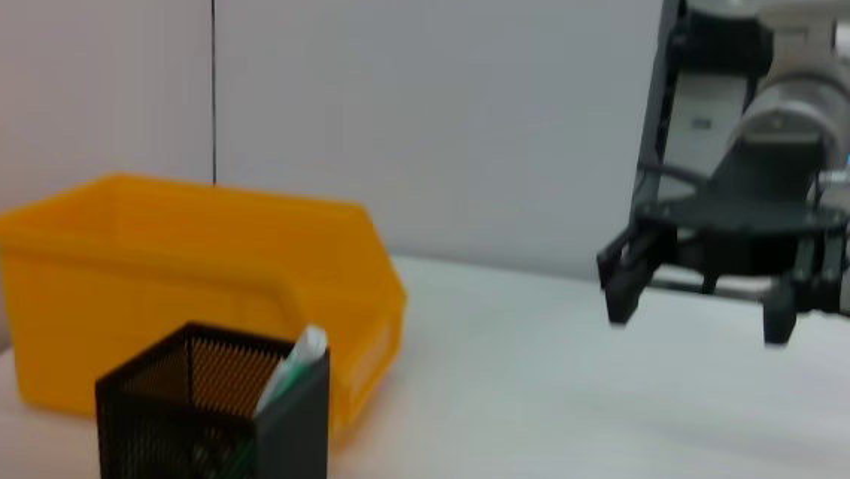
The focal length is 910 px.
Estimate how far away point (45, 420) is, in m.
0.541
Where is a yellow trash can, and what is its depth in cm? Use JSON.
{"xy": [120, 260], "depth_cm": 48.5}
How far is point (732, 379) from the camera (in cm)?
63.6
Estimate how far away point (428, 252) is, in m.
0.869
